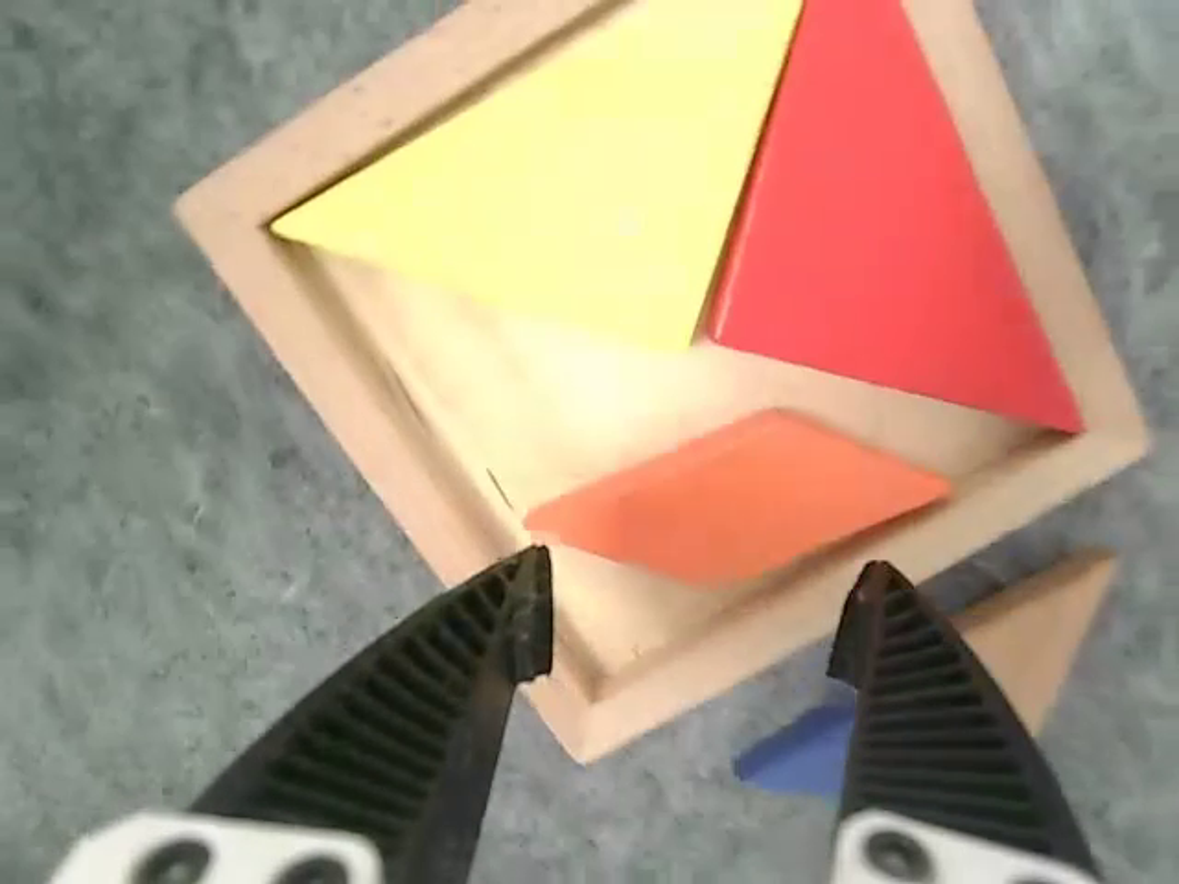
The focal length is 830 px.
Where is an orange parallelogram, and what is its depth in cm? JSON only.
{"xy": [737, 494], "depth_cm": 14.7}
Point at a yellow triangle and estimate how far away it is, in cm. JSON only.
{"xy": [571, 177], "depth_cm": 13.1}
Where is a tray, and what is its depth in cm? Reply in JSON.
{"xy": [231, 218], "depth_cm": 12.9}
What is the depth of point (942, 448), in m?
0.153
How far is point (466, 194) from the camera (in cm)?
13.1
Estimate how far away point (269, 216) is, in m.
0.130
